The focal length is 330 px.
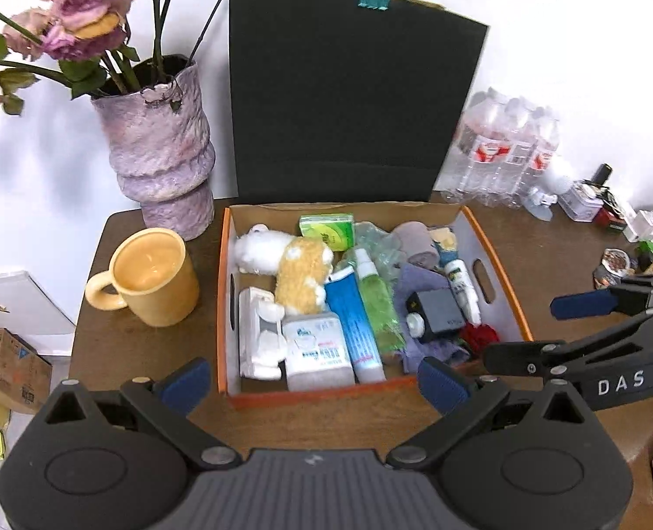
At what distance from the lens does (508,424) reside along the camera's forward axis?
0.259 feet

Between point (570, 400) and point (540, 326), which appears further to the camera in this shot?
point (540, 326)

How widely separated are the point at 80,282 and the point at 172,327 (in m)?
0.473

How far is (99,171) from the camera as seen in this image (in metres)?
0.410

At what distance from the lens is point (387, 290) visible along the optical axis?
369 millimetres

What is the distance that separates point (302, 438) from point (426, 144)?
1.137 feet

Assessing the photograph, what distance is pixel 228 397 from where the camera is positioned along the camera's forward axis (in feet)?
0.810

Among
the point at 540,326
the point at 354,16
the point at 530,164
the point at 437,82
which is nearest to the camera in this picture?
the point at 354,16

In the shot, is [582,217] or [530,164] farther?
[582,217]

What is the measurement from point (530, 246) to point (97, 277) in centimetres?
65.5

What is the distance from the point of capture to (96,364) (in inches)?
11.98

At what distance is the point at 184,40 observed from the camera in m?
0.290

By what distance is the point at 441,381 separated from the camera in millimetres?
113

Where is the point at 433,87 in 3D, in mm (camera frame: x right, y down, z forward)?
(111, -184, 288)

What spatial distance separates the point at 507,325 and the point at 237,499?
37.7 cm

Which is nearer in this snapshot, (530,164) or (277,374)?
(277,374)

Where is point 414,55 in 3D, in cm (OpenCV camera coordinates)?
(8.6, -20.3, 26.0)

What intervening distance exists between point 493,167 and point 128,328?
586 mm

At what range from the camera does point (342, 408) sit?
31.4 cm

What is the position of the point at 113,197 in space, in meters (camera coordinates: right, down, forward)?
(-0.354, -0.117, 0.455)

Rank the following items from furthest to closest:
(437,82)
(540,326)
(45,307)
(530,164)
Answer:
(45,307)
(530,164)
(540,326)
(437,82)

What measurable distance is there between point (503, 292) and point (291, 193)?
282 millimetres

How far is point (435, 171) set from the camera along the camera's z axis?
382mm
